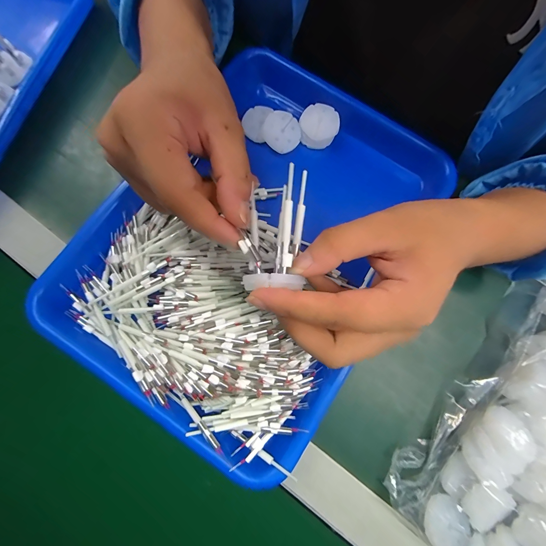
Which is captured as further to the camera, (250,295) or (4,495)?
(4,495)

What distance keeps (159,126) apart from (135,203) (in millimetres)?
134

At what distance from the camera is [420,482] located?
0.725 feet

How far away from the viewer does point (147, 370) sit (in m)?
0.216

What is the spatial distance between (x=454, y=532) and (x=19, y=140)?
52.1cm

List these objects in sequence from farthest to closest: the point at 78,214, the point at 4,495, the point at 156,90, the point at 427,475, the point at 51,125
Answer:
the point at 4,495 > the point at 51,125 > the point at 78,214 > the point at 427,475 > the point at 156,90

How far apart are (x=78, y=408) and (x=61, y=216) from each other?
0.614m

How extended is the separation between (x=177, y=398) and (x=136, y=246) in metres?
0.131

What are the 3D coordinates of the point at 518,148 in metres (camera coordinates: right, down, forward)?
(0.207, -0.105, 0.235)

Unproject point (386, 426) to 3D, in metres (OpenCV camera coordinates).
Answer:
(0.099, 0.134, 0.243)

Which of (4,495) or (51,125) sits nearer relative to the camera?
(51,125)

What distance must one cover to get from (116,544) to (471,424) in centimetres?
74.1

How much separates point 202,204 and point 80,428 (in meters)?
0.770

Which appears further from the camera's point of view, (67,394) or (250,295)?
(67,394)

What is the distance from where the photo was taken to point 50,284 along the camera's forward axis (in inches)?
9.01

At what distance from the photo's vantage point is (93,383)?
0.698m

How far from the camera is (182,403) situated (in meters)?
0.216

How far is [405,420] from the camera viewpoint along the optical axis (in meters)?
0.243

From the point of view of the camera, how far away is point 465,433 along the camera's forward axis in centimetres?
22.2

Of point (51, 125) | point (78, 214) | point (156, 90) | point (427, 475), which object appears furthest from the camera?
point (51, 125)

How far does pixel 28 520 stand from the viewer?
21.85 inches

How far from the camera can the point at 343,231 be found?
162 millimetres

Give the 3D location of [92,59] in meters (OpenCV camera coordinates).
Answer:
(-0.200, -0.237, 0.309)
